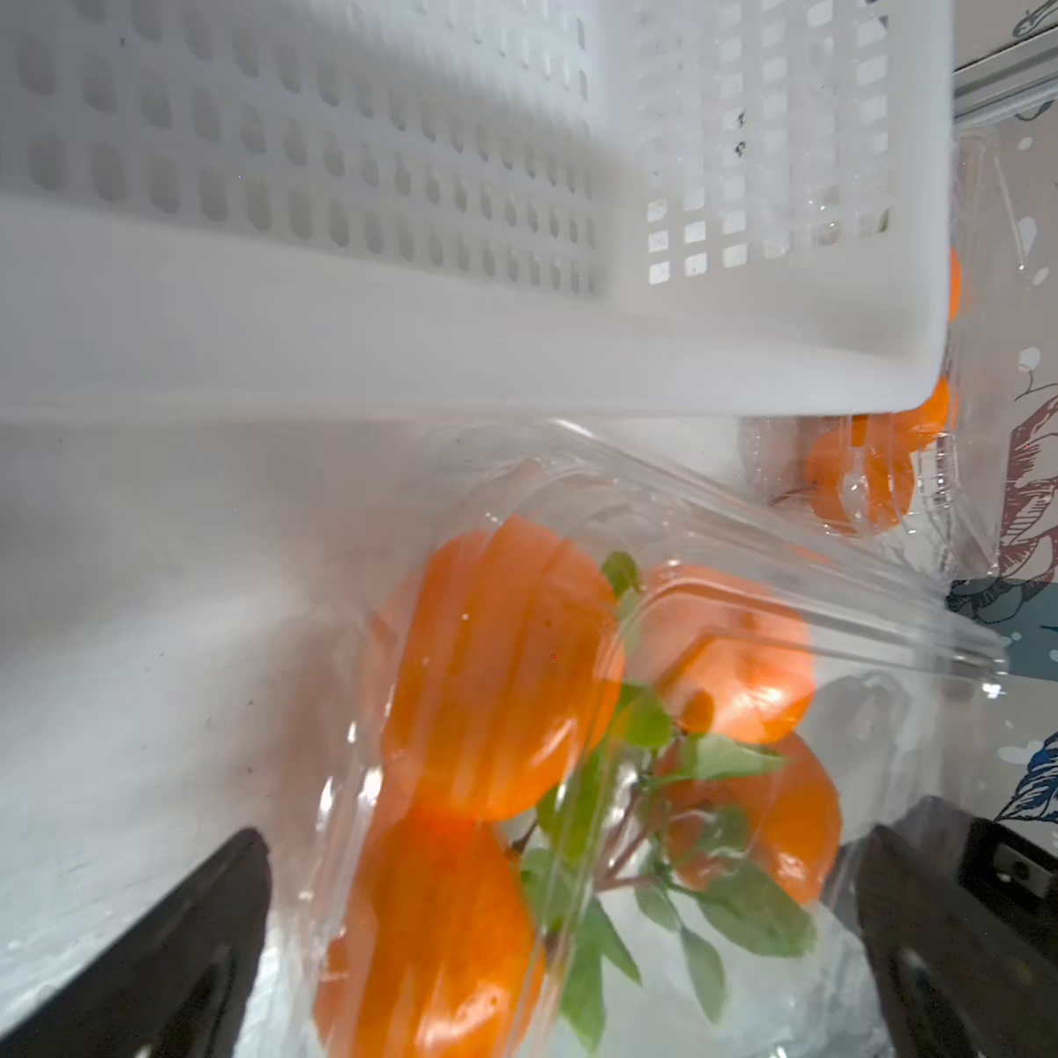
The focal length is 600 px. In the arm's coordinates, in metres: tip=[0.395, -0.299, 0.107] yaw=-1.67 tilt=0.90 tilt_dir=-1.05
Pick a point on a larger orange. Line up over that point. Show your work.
Larger orange: pixel (507, 685)
Spot straight below the gripper: (402, 767)
Error right in the picture ~ 0.018 m
Error up in the picture ~ 0.016 m
Picture right, in the arm's axes = (cos(yaw), sin(yaw)) = (cos(-1.67), sin(-1.67)) = (-0.099, -0.995)
Picture up, in the arm's axes = (-sin(yaw), cos(yaw)) = (0.995, -0.099)
Move = error right * picture right + error up * picture up = 0.018 * (-0.099, -0.995) + 0.016 * (0.995, -0.099) = (0.014, -0.019) m
Target = tip + move = (0.395, -0.299) + (0.014, -0.019) = (0.409, -0.318) m
Distance to move = sqrt(0.014**2 + (-0.019)**2) = 0.024 m
Lined up already (within 0.02 m)? 0.024 >= 0.02, so no
